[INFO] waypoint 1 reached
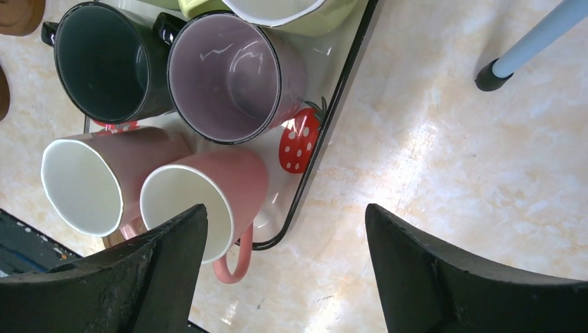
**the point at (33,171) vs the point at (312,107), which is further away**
the point at (33,171)

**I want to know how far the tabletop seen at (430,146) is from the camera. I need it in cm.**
~26.3 centimetres

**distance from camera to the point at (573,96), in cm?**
~22.5 centimetres

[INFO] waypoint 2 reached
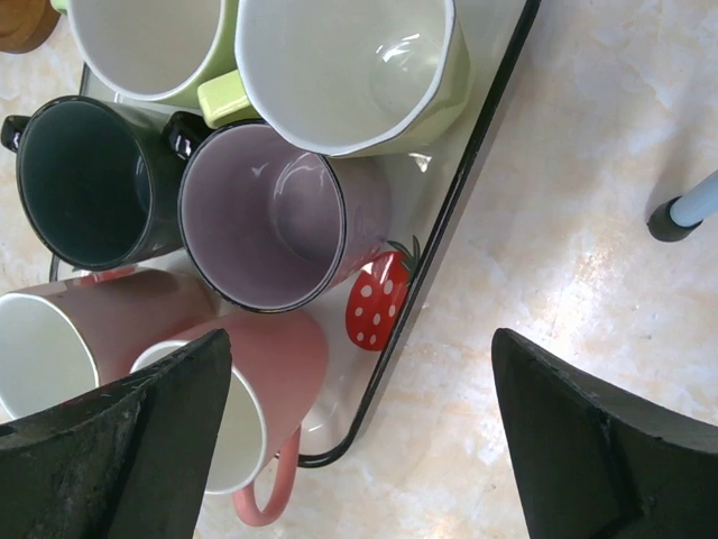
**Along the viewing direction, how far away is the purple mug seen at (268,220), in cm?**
~30.0 centimetres

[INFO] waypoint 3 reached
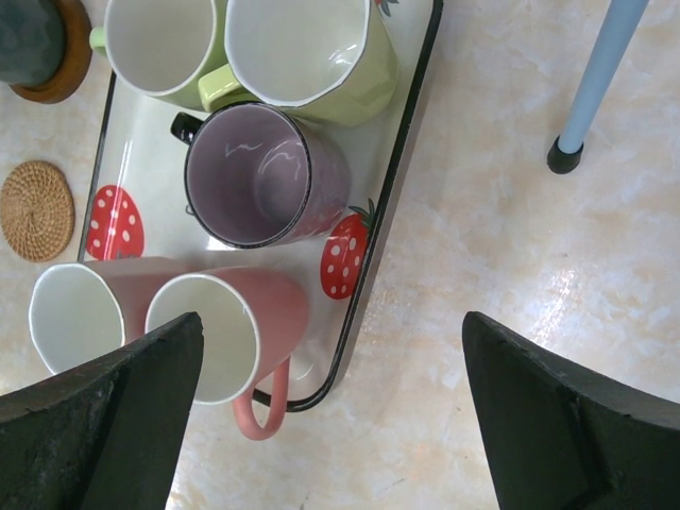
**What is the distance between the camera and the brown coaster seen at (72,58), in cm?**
~41.8 centimetres

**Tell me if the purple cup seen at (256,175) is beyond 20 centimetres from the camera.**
yes

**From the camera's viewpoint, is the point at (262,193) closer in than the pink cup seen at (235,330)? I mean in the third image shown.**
no

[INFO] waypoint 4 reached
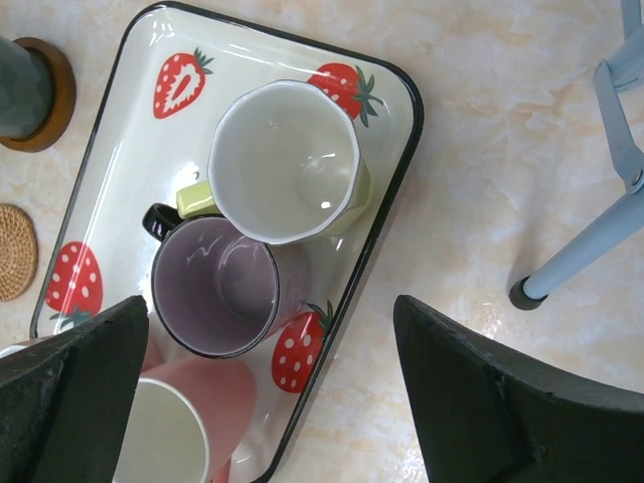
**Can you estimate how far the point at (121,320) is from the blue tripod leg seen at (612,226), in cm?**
~18.7 centimetres

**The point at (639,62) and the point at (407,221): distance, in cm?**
~15.4 centimetres

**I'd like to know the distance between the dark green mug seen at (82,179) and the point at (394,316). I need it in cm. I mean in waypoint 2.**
~20.4 centimetres

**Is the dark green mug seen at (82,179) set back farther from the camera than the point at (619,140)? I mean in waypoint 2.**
yes

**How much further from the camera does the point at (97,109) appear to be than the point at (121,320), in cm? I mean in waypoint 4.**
~27.1 centimetres

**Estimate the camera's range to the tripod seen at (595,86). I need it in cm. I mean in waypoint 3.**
~22.0 centimetres

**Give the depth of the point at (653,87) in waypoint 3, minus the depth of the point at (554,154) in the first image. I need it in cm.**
4.4 centimetres

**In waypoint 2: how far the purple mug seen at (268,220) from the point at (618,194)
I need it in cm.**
~19.9 centimetres

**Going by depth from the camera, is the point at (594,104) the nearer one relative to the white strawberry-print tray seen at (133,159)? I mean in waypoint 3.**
yes

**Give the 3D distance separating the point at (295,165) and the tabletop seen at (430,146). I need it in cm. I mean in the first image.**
~12.5 centimetres

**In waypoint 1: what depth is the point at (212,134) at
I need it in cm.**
~22.3 centimetres

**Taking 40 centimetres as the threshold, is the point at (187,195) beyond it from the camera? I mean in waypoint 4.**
no

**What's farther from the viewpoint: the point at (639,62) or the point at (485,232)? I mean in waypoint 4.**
the point at (485,232)

